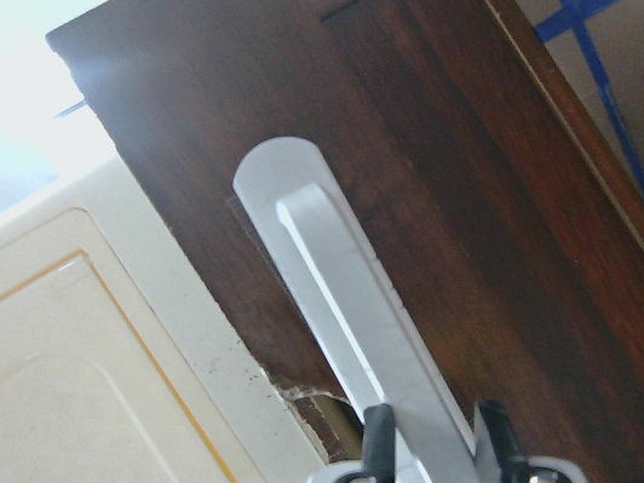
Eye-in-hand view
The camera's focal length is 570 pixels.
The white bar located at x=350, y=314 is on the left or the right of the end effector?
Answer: Left.
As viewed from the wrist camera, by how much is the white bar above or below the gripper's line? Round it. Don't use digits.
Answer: Up: three centimetres.
